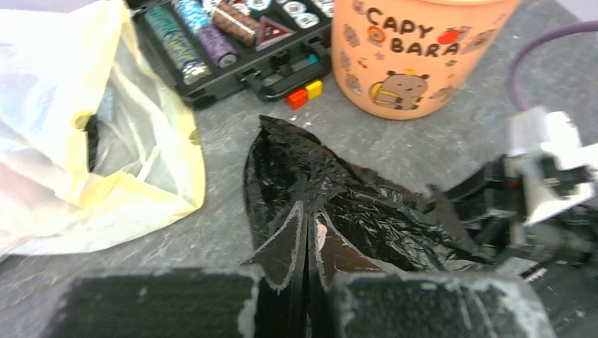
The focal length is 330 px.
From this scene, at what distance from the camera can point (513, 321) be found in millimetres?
29

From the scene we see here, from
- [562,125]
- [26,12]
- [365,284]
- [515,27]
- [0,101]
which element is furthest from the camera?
[515,27]

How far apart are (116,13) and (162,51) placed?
7.5 cm

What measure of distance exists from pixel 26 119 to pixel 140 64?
0.206m

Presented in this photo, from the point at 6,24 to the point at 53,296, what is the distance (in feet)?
1.111

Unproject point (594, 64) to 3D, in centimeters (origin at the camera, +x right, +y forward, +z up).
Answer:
(53.0, 55.6, 18.8)

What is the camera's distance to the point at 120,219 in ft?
1.349

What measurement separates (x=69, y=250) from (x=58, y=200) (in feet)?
0.201

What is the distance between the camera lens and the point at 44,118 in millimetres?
342

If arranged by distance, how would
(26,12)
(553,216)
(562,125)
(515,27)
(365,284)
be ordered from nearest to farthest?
(365,284)
(562,125)
(553,216)
(26,12)
(515,27)

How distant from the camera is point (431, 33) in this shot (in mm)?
335

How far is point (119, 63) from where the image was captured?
48.9 cm

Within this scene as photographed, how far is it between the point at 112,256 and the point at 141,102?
8.79 inches

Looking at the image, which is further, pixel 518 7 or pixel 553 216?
pixel 518 7

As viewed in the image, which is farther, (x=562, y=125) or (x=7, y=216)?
(x=7, y=216)

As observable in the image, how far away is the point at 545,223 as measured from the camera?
0.243 metres

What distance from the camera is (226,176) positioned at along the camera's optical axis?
47.7 centimetres

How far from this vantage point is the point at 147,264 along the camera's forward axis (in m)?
0.426

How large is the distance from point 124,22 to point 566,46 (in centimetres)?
75.3

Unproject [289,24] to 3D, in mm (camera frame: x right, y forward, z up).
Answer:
(-16, 541, 241)

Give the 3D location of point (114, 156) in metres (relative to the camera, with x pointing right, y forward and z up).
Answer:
(-0.269, 0.487, 0.018)

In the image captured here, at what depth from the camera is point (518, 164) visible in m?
0.222

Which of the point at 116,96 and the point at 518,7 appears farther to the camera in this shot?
the point at 518,7
